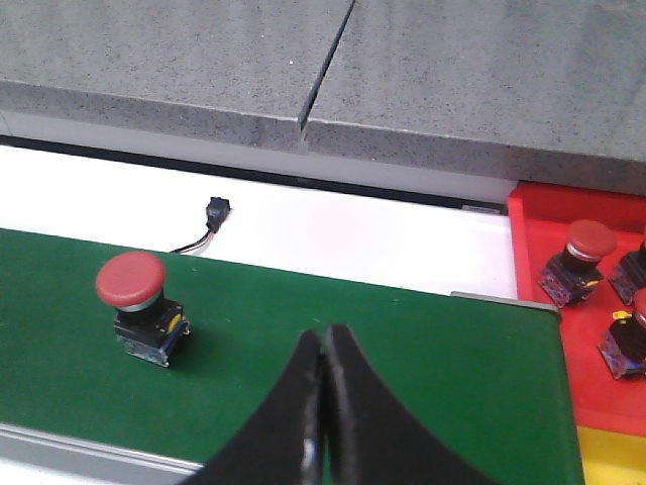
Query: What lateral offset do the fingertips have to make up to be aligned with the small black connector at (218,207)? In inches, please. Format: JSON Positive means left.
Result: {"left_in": 4.3}
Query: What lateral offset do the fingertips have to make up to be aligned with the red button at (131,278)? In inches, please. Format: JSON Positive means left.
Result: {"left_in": 4.4}
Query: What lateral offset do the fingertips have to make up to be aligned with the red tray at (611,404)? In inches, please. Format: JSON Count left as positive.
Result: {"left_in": -8.5}
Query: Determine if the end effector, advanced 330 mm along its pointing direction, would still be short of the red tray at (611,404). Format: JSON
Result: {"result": false}
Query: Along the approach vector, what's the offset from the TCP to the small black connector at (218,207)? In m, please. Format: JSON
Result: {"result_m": 0.389}
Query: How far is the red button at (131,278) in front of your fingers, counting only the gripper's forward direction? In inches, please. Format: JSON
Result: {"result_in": 6.2}
